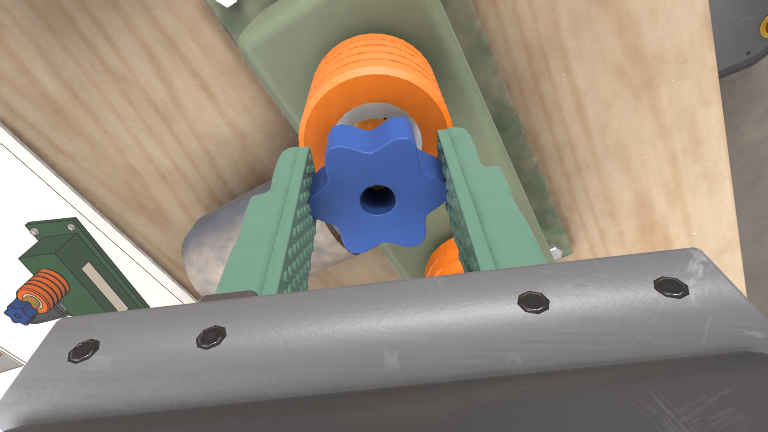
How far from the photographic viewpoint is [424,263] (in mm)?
279

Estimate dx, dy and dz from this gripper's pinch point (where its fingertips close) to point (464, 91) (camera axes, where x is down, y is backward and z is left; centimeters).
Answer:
(-4.0, -5.7, -4.1)

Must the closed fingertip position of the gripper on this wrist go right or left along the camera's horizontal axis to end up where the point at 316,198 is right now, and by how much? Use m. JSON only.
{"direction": "left", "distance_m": 0.018}

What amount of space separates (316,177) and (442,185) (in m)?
0.041

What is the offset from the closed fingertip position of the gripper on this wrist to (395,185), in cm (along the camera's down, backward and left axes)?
(0.9, 2.4, -0.6)

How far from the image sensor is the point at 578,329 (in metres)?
0.066

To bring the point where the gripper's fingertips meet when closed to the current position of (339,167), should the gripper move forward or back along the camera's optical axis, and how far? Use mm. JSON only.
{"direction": "back", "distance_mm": 28}

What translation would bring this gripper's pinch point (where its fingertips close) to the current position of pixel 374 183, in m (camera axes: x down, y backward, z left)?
(0.009, 0.024, 0.000)

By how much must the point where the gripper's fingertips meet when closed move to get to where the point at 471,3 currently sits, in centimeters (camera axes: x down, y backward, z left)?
(-9.5, -8.5, -5.0)

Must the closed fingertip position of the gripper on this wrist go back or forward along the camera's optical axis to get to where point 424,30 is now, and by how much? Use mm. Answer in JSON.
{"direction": "forward", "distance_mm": 41}

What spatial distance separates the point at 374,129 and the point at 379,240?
0.036m

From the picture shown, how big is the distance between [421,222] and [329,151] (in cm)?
3.7

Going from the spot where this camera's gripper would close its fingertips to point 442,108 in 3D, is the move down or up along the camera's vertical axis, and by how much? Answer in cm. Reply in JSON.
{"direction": "up", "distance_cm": 2.0}

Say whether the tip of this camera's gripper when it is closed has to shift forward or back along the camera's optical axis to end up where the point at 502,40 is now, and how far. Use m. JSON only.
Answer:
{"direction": "forward", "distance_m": 0.104}

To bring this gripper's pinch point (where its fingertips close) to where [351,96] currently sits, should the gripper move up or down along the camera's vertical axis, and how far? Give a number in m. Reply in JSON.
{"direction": "up", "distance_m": 0.023}

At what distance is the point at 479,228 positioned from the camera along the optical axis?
4.29 inches

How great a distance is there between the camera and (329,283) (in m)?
0.370

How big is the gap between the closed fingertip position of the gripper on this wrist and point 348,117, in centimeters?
2.0

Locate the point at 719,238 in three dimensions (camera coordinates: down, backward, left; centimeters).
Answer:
(1.7, -35.6, -25.8)

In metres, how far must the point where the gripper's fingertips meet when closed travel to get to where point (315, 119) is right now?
0.027
